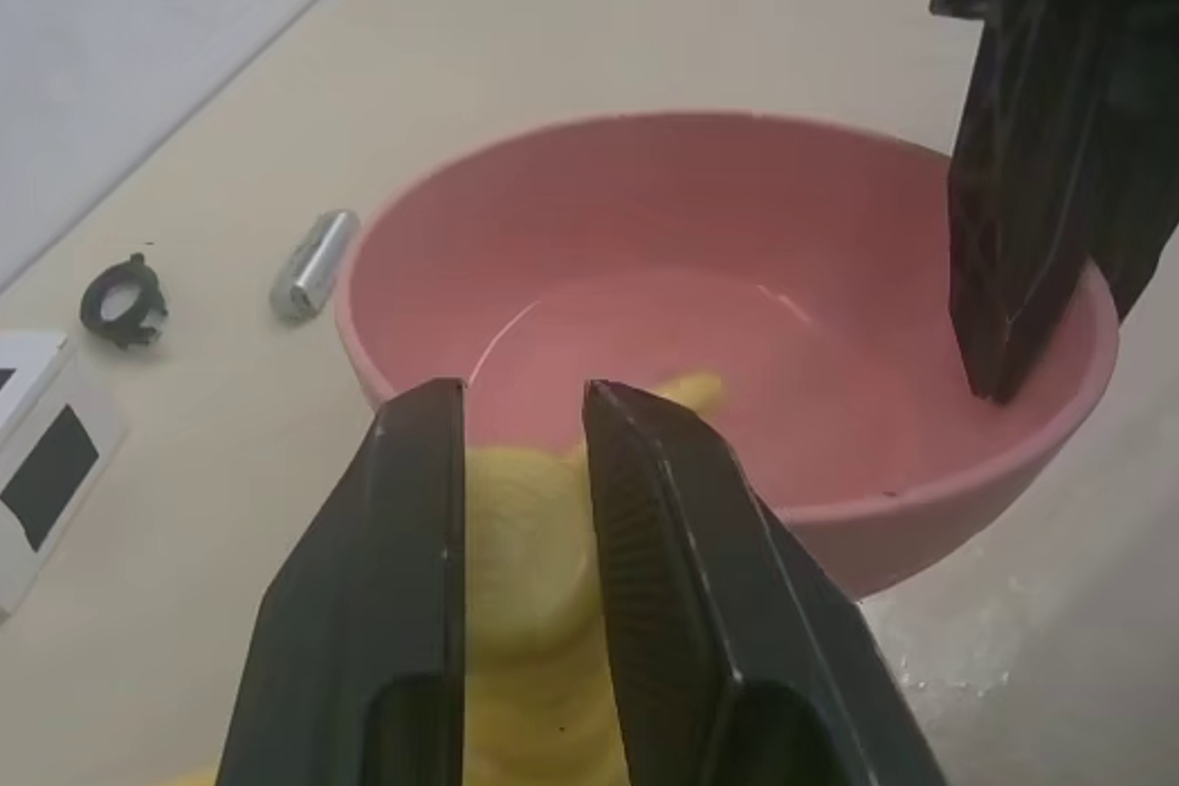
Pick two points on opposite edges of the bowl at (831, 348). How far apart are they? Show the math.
Actual span ≈ 14.5 cm
Edges: (417, 184), (1064, 441)
Span in the image = √((1064 - 417)² + (441 - 184)²) = 696 px
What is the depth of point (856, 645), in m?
0.061
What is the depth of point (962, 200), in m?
0.170
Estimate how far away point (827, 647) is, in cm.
6.0
